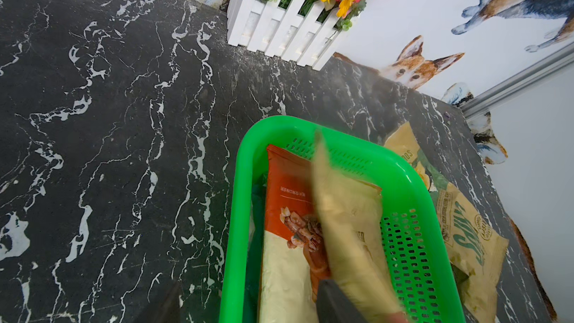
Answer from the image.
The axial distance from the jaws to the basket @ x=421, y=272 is 0.14 m.
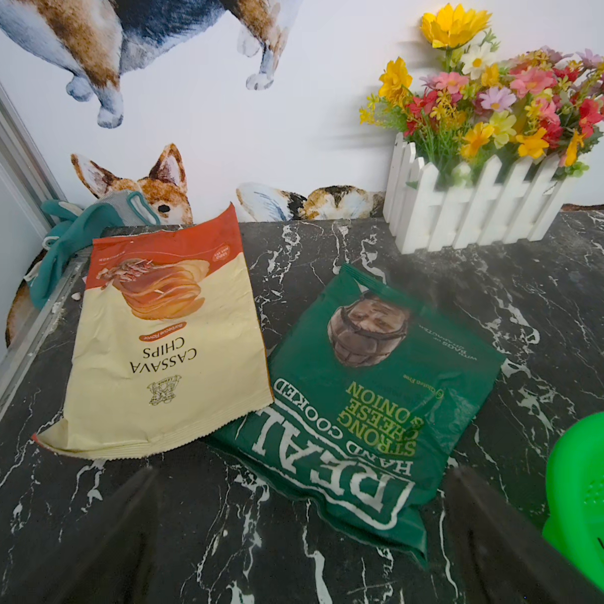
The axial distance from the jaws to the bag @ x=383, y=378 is 0.17 m.
